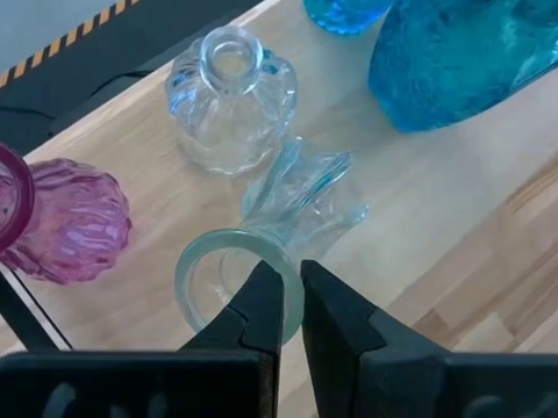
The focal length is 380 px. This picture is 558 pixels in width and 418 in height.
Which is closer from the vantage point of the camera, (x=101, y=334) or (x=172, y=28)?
(x=101, y=334)

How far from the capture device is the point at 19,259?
143mm

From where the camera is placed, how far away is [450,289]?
39.5 centimetres

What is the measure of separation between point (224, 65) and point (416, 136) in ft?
0.469

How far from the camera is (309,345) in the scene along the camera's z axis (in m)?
0.088

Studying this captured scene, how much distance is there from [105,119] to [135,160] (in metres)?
0.033

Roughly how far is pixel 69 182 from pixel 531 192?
17.89 inches

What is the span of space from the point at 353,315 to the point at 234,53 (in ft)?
0.423

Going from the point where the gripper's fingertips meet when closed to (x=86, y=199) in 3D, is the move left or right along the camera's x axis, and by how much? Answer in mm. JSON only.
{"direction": "left", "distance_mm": 89}

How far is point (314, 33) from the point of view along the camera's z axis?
0.248 m

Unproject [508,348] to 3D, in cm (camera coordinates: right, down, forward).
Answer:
(23.7, 14.5, 39.6)

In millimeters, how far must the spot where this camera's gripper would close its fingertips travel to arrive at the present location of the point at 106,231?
103

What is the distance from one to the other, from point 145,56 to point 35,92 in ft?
1.198

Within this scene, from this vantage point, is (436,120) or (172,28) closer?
(436,120)

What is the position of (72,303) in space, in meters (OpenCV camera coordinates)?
(-0.116, 0.053, 0.203)

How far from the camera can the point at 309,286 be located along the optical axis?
0.087 meters

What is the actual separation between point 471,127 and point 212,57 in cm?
18.5

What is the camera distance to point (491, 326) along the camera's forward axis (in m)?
0.396

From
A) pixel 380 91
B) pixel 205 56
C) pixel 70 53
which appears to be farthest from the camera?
pixel 70 53

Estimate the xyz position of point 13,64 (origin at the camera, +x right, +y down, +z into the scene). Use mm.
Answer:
(-852, -464, 1156)

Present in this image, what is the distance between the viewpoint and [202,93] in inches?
6.76

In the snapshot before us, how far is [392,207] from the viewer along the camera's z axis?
24.0cm

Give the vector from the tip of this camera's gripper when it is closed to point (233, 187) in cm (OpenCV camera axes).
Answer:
(-3.3, -3.3, 11.6)

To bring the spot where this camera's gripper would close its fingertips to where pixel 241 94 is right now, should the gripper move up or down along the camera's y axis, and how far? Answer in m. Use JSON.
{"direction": "up", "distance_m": 0.072}

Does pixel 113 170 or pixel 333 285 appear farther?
pixel 113 170

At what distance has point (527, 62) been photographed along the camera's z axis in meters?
0.157

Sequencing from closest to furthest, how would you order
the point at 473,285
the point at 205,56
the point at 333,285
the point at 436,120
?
the point at 333,285, the point at 205,56, the point at 436,120, the point at 473,285
